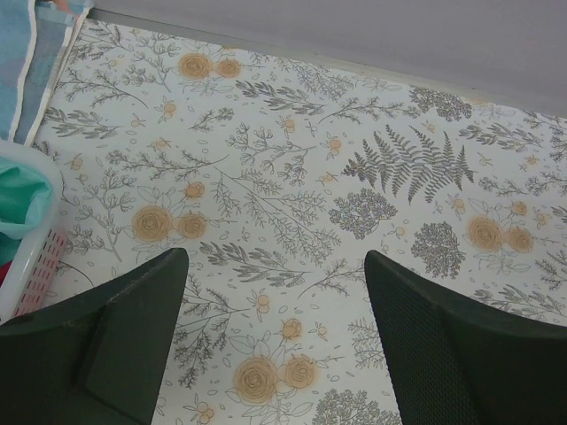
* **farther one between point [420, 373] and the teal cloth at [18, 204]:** the teal cloth at [18, 204]
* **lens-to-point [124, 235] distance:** 0.347 meters
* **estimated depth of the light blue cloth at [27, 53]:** 0.385 meters
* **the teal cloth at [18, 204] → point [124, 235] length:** 0.112 meters
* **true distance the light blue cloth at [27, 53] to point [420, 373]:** 0.488 meters
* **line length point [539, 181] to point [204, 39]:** 0.445 meters
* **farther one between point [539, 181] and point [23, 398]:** point [539, 181]
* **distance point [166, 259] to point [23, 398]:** 0.071 meters
